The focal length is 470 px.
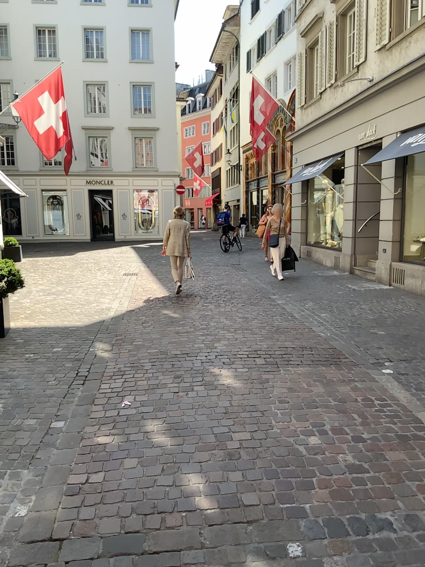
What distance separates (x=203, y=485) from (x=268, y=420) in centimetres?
91

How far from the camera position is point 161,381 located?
4.30m

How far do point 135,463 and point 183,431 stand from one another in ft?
1.56

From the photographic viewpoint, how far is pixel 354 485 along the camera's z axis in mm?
2670

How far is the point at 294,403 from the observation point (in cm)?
378

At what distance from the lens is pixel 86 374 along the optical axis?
4.50 meters

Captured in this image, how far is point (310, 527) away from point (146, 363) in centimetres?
276

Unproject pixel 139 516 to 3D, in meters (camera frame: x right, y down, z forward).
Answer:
(-0.38, 1.21, 2.43)

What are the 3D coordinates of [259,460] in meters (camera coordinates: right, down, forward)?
(0.28, 1.10, 2.92)

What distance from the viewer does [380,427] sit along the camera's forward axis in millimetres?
3385

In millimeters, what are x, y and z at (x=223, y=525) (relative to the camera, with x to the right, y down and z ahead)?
(51, 1207, 2346)

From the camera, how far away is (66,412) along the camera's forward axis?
3.69 m

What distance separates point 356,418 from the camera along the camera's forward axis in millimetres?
3521

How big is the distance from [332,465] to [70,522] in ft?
5.00

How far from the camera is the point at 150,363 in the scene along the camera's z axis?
4.78m

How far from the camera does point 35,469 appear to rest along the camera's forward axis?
2902 millimetres
